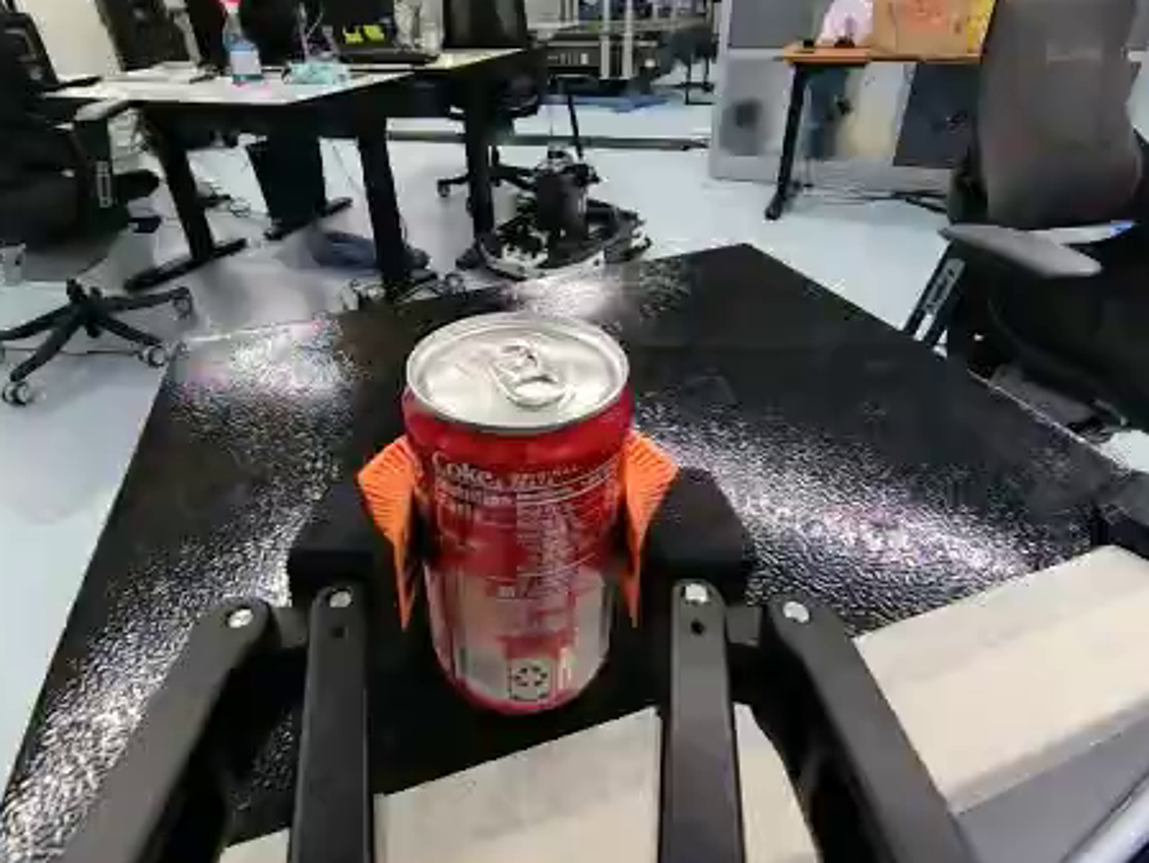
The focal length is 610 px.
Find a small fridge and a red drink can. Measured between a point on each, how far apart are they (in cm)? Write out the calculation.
Small fridge: pixel (804, 451), depth ≈ 30.4 cm
Red drink can: pixel (518, 600), depth ≈ 15.7 cm
Difference in the image plane ≈ 14.2 cm
Depth difference = 30.4 - 15.7 = 14.7 cm
Total distance = √(difference in the image plane² + depth difference²) = √(14.2² + 14.7²) = 20.4 cm
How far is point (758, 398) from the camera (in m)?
0.34
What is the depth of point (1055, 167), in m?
1.12
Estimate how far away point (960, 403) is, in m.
0.33
